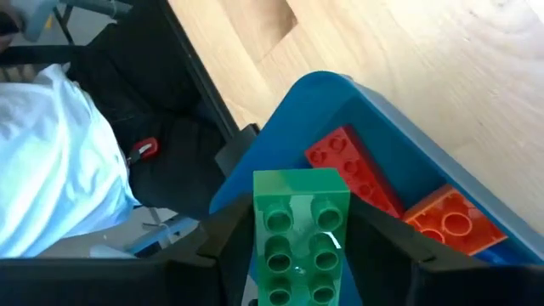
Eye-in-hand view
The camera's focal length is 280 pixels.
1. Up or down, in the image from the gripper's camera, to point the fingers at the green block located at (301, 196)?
up
